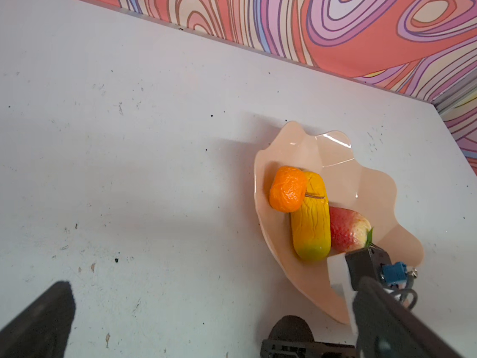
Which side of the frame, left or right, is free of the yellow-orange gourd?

left

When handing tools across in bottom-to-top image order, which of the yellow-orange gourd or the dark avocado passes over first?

the dark avocado

